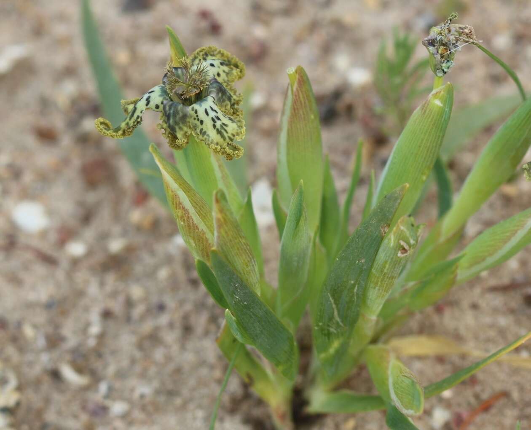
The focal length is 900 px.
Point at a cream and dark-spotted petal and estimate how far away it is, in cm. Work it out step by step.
Location: (134, 113)
Endpoints: (103, 135), (166, 90)
Size in the image = sqrt((166 - 103)**2 + (135 - 90)**2) = 77 px
Physical size ~ 2.2 cm
Distance = focal length * physical size / size in the image = 900 * 2.2 / 77 = 25.7 cm
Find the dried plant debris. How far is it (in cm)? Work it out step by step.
Location: (447, 43)
Endpoints: (432, 70), (457, 15)
Size in the image = sqrt((457 - 432)**2 + (70 - 15)**2) = 60 px
Physical size ~ 1.7 cm
Distance = focal length * physical size / size in the image = 900 * 1.7 / 60 = 25.5 cm
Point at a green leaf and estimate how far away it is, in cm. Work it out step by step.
Location: (349, 288)
Endpoints: (322, 366), (403, 184)
Size in the image = sqrt((403 - 322)**2 + (366 - 184)**2) = 199 px
Physical size ~ 6.0 cm
Distance = focal length * physical size / size in the image = 900 * 6.0 / 199 = 27.1 cm
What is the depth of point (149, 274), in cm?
40.2
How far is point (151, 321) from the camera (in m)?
0.383
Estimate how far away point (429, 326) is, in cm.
36.7
